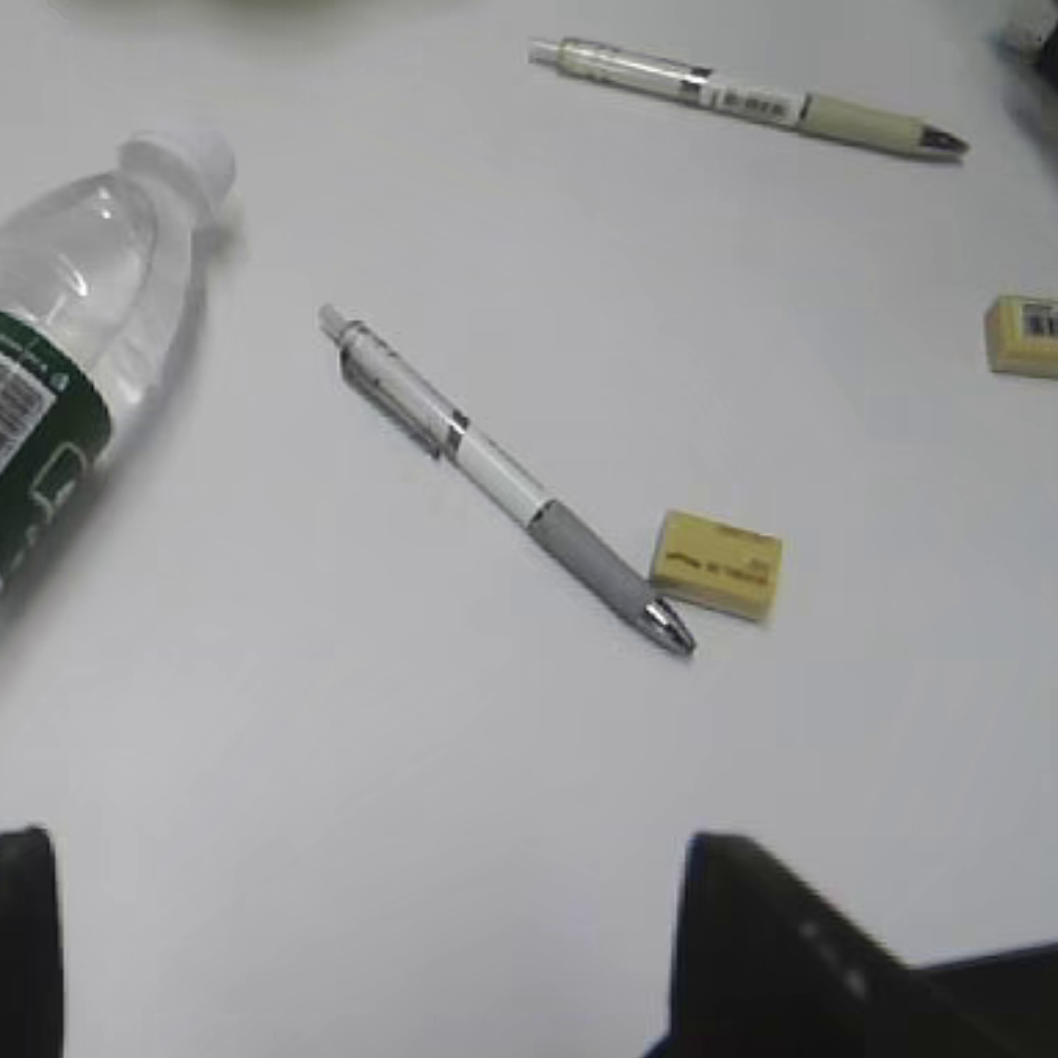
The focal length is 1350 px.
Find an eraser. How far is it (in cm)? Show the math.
Location: (725, 567)
Edges: (658, 549), (778, 582)
Size in the image = √((778 - 658)² + (582 - 549)²) = 124 px
Actual size ≈ 3.2 cm
Depth = focal length · actual size / size in the image = 1350 · 3.2 / 124 = 34.8 cm
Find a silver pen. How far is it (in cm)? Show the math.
Location: (374, 368)
Edges: (321, 323), (695, 646)
Size in the image = √((695 - 321)² + (646 - 323)²) = 494 px
Actual size ≈ 14.6 cm
Depth = focal length · actual size / size in the image = 1350 · 14.6 / 494 = 39.9 cm
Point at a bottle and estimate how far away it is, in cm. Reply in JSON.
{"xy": [17, 382], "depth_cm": 33.4}
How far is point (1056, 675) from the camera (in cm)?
36.7
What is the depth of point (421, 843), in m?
0.339
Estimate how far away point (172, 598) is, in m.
0.370
